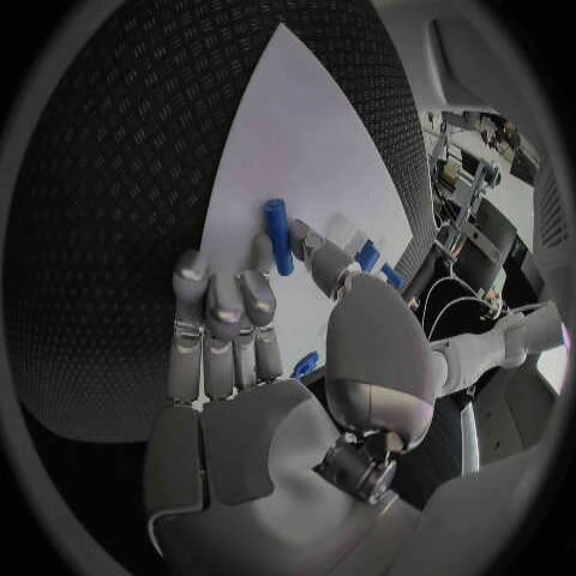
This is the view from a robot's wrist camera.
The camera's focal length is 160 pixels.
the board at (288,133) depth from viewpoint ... 83 mm.
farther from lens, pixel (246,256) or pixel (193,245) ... Pixel (246,256).
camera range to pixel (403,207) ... 205 mm.
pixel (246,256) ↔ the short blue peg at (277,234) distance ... 27 mm.
